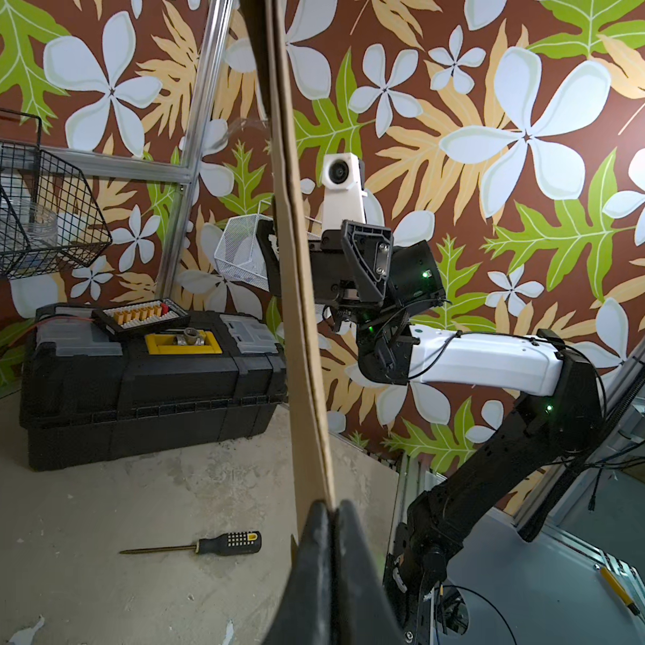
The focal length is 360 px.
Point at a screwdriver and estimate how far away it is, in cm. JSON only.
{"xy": [240, 543], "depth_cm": 53.6}
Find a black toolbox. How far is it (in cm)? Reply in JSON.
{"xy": [111, 401], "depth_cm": 53.5}
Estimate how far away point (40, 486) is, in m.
0.522
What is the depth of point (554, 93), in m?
0.618
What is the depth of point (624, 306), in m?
0.674
